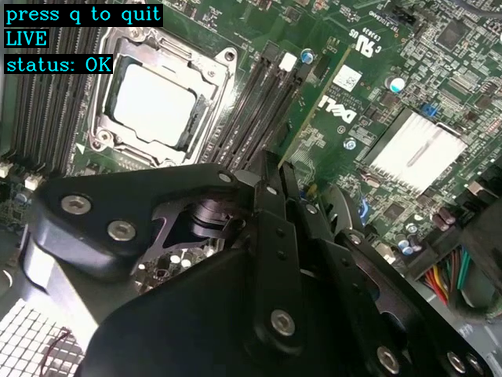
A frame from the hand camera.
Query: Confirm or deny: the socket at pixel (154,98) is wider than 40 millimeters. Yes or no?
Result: Yes
